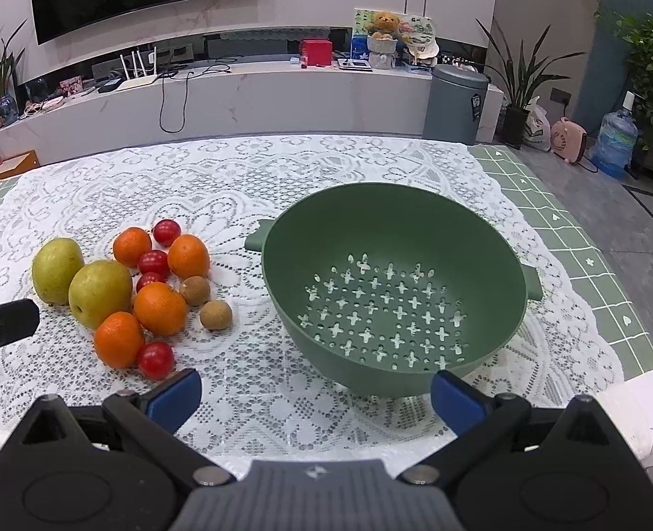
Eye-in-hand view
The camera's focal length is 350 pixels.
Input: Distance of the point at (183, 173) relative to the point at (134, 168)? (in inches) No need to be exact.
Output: 4 in
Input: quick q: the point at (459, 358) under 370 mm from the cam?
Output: yes
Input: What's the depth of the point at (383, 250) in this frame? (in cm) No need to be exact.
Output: 35 cm
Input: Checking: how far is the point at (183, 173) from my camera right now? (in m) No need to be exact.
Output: 0.50 m
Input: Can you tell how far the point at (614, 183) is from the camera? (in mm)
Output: 1628 mm
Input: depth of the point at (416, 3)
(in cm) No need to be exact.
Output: 140 cm
